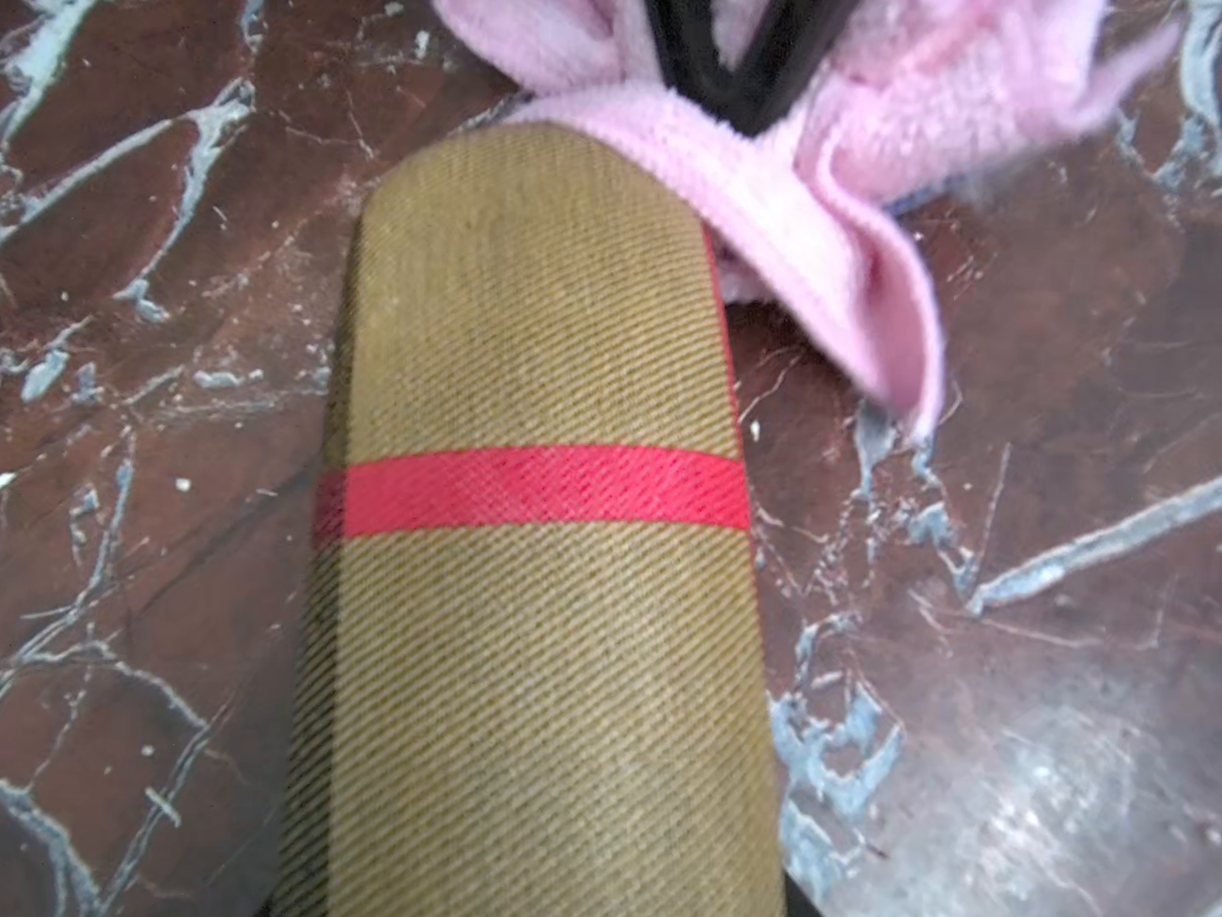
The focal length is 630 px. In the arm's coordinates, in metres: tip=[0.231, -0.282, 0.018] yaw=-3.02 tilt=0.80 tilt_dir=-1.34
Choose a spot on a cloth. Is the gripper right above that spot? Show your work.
Cloth: at (803, 205)
Spot straight below the gripper: (539, 855)
Gap right in the image ≈ 0.048 m
Gap up in the image ≈ 0.097 m
Image right, in the arm's axes = (cos(yaw), sin(yaw)) = (cos(-3.02), sin(-3.02)) = (-0.993, -0.121)
Image up, in the arm's axes = (-sin(yaw), cos(yaw)) = (0.121, -0.993)
Move = gap right * image right + gap up * image up = 0.048 * (-0.993, -0.121) + 0.097 * (0.121, -0.993) = (-0.036, -0.102) m
Goal = tip + move = (0.231, -0.282) + (-0.036, -0.102) = (0.195, -0.384) m
Distance to move = sqrt((-0.036)^2 + (-0.102)^2) = 0.108 m
Lined up (within 0.02 m)? 0.108 >= 0.02, so no
